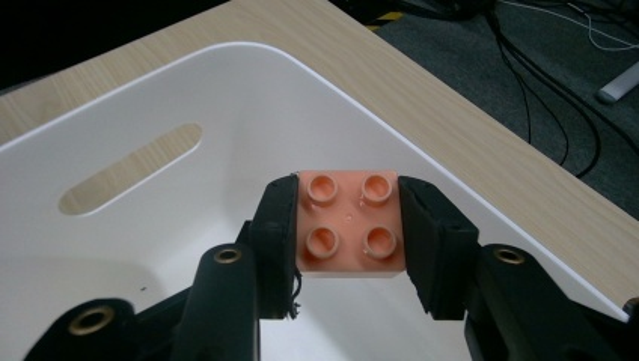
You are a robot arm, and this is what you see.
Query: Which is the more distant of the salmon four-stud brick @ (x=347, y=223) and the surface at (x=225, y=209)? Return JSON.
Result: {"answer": "surface at (x=225, y=209)"}
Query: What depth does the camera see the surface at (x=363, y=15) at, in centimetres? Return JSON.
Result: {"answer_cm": 141.1}
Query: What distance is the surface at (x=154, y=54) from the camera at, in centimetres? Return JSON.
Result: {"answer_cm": 37.4}
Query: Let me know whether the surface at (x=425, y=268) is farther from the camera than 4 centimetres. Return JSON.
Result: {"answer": true}
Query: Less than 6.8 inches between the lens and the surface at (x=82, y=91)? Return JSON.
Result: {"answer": false}
